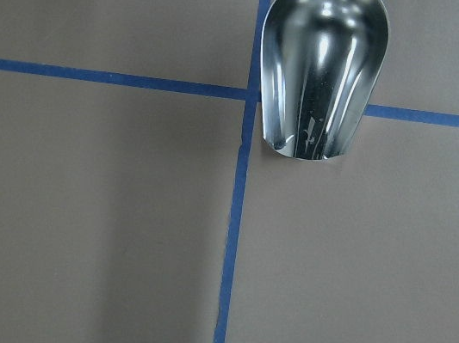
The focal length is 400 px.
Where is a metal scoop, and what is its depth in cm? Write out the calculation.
Position in the image: (324, 71)
Edges: (261, 40), (385, 48)
Size in the image = √((385 − 261)² + (48 − 40)²) = 124 px
Physical size ≈ 9.7 cm
Distance from the camera = focal length × physical size / size in the image = 400 × 9.7 / 124 = 31.3 cm
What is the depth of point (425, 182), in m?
0.345
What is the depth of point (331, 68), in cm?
31.7
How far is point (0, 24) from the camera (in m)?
0.362
